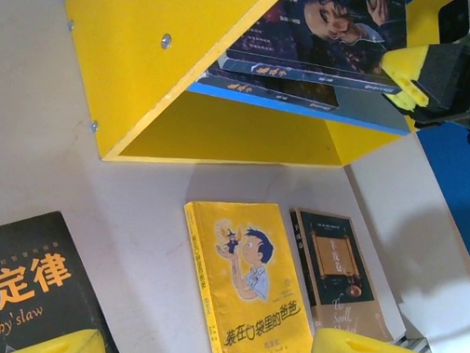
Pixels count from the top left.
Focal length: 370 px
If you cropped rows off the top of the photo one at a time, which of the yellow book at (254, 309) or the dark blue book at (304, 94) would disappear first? The dark blue book
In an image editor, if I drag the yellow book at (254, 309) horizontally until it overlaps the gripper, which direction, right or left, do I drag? Left
